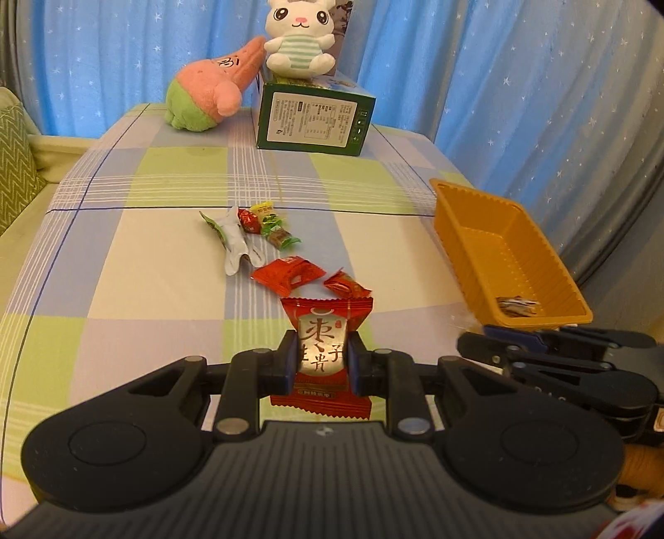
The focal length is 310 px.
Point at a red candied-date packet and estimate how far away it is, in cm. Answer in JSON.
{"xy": [286, 274], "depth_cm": 31.1}
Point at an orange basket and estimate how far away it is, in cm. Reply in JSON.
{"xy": [499, 253], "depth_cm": 47.6}
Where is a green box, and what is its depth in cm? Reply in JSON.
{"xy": [323, 113], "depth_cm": 50.7}
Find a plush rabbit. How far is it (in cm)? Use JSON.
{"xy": [301, 28], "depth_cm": 42.1}
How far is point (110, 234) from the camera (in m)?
0.317
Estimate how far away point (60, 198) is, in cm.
33.2
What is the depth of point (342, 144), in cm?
56.0
